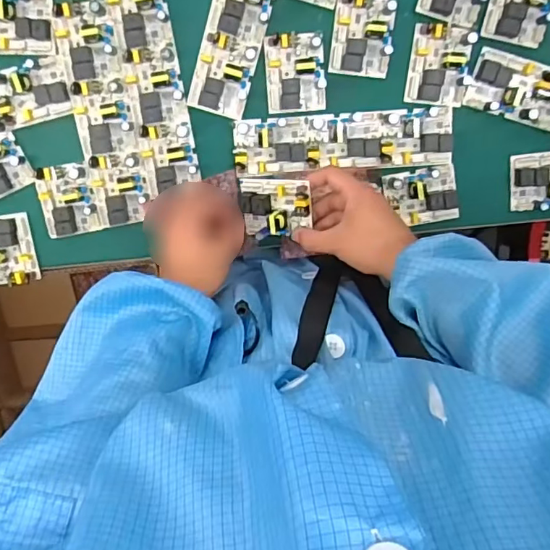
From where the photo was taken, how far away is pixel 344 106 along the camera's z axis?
0.576 metres

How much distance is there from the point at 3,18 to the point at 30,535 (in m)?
0.492

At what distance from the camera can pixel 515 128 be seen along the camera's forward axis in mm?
590

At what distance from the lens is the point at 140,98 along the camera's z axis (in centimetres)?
55.4

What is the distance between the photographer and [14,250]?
607 millimetres

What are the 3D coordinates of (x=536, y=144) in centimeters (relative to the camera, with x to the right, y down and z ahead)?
(29.5, -14.8, 59.7)

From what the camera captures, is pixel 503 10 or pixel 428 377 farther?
pixel 503 10

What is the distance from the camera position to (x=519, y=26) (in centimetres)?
53.9

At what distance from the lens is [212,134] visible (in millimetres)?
576

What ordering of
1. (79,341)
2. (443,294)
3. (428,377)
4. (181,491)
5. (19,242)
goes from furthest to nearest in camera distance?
(19,242) > (79,341) > (443,294) > (428,377) > (181,491)

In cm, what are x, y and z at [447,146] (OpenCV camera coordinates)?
(18.9, -14.2, 57.6)

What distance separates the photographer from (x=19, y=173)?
585mm

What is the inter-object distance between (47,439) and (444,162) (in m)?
0.475

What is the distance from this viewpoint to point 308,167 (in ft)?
1.902

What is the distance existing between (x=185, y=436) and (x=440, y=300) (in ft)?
0.757

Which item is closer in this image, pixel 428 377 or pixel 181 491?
pixel 181 491

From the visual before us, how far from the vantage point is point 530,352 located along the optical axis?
0.395 meters

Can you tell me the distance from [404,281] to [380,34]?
28.8 cm

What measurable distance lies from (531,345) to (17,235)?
1.760ft

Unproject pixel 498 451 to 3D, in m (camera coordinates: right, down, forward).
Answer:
(0.115, 0.091, 0.282)

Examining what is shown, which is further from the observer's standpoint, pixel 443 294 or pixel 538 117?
pixel 538 117

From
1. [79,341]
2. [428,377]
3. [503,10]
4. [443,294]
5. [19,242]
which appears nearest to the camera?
[428,377]

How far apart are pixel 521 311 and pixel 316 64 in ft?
1.052
